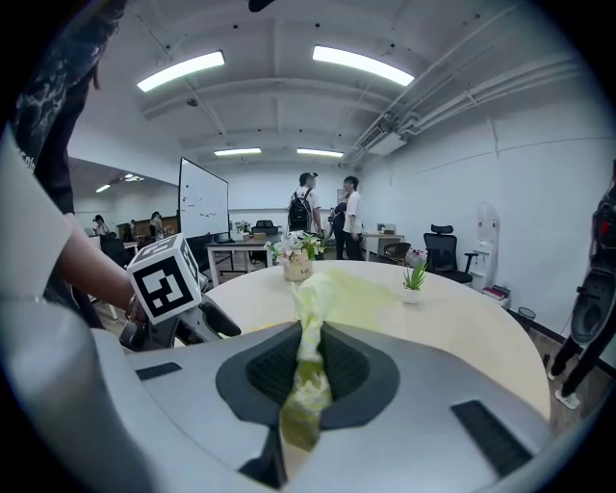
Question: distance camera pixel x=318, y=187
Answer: 4.80 metres

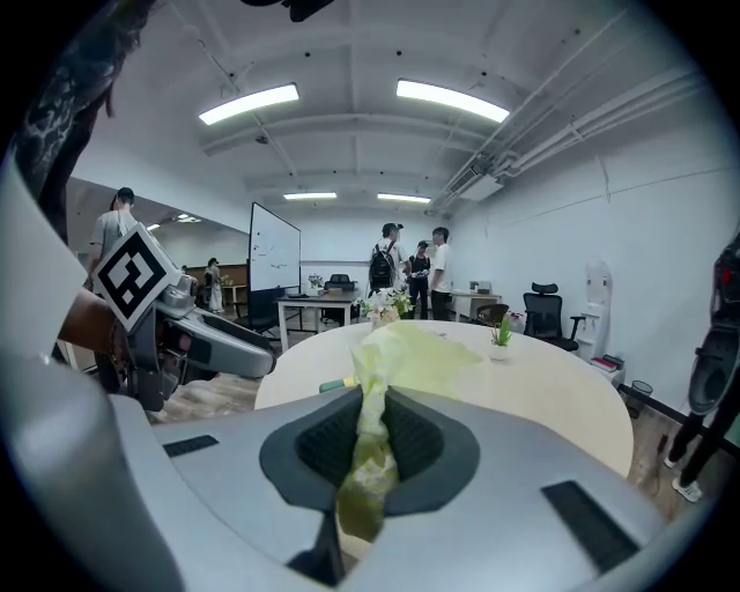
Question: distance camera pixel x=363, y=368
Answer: 0.10 metres

